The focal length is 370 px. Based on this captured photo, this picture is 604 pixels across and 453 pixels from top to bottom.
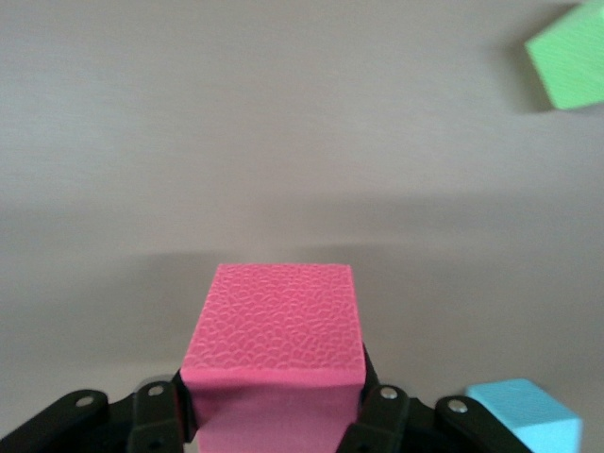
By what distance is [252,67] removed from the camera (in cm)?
25.4

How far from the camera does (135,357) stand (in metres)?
0.275

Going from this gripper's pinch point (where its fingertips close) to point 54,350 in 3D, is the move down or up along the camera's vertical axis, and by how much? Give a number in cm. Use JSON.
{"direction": "down", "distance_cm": 2.5}

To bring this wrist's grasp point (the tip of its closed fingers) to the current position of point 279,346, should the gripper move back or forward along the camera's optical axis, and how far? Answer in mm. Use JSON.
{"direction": "back", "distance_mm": 49}

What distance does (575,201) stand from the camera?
31.7cm

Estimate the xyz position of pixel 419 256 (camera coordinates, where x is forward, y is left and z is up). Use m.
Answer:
(0.300, -0.094, -0.021)

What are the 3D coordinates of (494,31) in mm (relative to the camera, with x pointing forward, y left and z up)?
(279, -146, 153)

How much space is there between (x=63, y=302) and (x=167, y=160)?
12.6 centimetres

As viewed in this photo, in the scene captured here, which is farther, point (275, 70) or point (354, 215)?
point (354, 215)

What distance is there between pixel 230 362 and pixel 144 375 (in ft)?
0.683

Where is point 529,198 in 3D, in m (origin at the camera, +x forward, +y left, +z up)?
(0.309, -0.192, 0.027)

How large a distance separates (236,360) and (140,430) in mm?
31

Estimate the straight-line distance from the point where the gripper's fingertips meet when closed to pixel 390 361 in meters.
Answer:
0.178

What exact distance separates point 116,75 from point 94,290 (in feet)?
0.490

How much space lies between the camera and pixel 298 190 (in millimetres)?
274

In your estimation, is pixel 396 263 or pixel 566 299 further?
pixel 566 299

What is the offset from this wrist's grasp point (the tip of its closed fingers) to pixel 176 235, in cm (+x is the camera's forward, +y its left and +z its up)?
(10.0, 8.3, 5.9)

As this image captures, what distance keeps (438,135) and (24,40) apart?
29.0 centimetres

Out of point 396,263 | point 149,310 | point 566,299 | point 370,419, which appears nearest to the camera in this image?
point 370,419

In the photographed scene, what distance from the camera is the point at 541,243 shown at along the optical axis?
12.54 inches

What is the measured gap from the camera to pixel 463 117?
0.287 m

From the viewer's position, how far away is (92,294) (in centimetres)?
26.2

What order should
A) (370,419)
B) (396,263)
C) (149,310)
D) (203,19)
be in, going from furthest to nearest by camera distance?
(396,263) > (149,310) > (203,19) > (370,419)

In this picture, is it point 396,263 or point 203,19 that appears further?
point 396,263

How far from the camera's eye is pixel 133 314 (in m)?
0.269

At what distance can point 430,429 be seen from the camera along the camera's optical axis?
10.4 centimetres

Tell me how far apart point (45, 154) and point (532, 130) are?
14.42 inches
